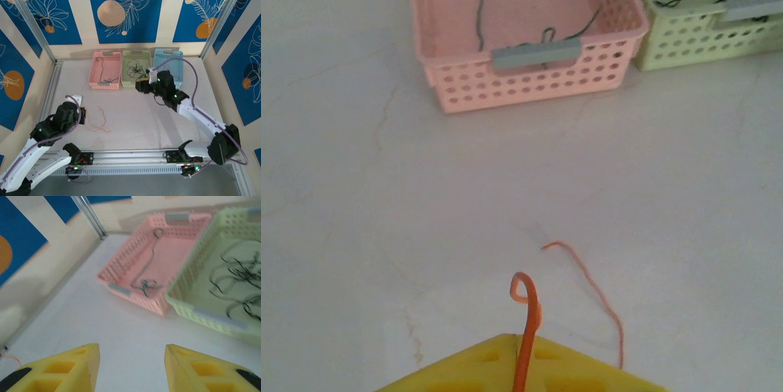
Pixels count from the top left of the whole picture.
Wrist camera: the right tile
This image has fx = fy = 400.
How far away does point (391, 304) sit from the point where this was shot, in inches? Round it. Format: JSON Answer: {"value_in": 13}
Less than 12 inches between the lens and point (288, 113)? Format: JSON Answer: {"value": false}
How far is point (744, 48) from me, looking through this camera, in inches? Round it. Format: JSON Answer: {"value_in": 17}
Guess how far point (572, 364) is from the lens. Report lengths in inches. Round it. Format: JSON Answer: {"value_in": 3}
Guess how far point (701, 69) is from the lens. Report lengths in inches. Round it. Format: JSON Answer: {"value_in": 17}
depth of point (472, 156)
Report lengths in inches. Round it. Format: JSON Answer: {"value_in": 16}
